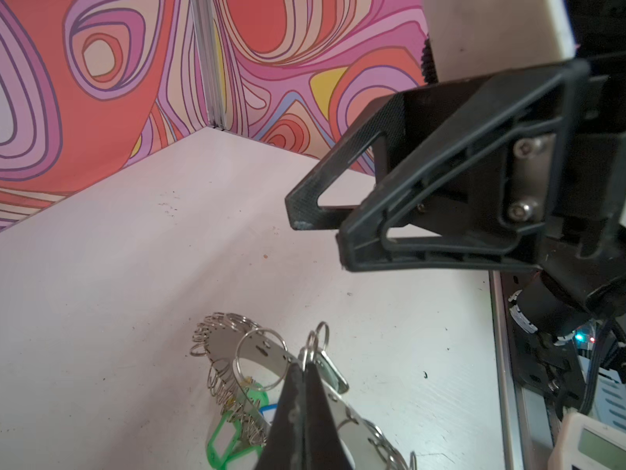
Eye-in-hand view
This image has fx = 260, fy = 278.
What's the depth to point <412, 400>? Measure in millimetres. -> 287 mm
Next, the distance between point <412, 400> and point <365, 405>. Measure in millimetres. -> 52 mm
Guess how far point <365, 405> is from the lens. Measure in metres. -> 0.278 m
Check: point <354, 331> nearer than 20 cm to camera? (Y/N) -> N
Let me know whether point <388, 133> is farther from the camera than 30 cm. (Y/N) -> N
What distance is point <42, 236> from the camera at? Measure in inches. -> 15.4 in
